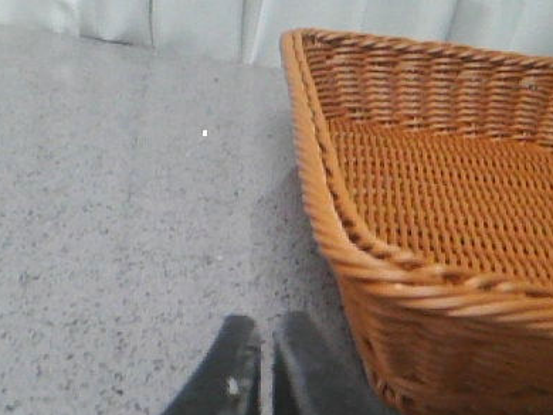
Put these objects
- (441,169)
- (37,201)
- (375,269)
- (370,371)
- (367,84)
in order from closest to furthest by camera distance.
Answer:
(375,269)
(370,371)
(37,201)
(441,169)
(367,84)

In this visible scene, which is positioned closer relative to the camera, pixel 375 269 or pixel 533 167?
pixel 375 269

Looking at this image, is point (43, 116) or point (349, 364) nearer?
point (349, 364)

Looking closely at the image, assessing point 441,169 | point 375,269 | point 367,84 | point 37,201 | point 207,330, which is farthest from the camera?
point 367,84

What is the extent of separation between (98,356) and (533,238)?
0.23 meters

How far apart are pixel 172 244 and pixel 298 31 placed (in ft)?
0.67

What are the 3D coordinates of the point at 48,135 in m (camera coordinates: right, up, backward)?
(-0.134, 0.043, -0.411)

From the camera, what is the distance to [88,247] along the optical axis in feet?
1.00

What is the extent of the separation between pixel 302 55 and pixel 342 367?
0.33 metres

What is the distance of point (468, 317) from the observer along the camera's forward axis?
0.19 m

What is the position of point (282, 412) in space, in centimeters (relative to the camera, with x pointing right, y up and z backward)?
(0.1, -2.8, -9.5)

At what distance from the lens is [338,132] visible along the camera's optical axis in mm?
457

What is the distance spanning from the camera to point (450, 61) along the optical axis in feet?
1.58

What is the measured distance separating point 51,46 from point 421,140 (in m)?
0.32

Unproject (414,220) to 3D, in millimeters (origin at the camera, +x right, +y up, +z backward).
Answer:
(71, -6, -358)

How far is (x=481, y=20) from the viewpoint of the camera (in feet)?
2.05

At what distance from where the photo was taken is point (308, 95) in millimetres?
336

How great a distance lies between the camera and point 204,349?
0.25 metres

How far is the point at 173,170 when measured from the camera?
39.3 centimetres

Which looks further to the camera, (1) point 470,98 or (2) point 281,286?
(1) point 470,98

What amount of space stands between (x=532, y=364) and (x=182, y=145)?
27.1cm

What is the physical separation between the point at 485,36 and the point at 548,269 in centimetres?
35.7

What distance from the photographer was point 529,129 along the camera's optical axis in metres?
0.49
